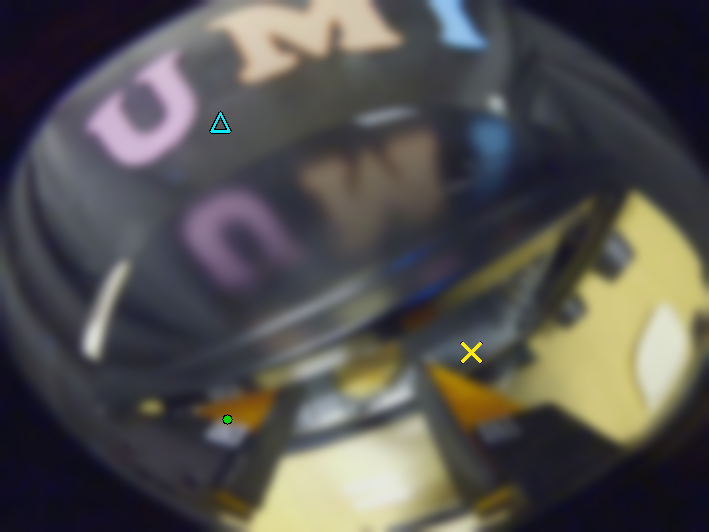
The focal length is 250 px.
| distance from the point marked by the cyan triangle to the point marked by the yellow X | 24 inches |
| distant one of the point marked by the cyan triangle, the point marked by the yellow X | the point marked by the cyan triangle |
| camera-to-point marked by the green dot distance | 3 inches |
